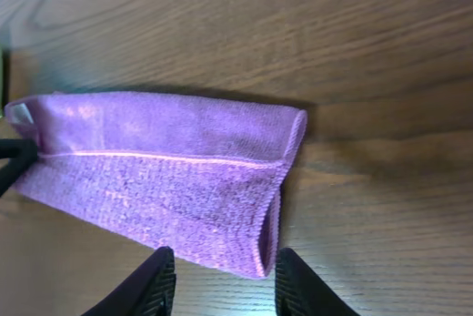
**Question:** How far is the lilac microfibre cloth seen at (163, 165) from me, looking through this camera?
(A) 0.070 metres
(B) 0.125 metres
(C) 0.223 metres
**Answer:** C

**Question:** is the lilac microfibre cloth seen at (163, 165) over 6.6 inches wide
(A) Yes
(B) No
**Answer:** B

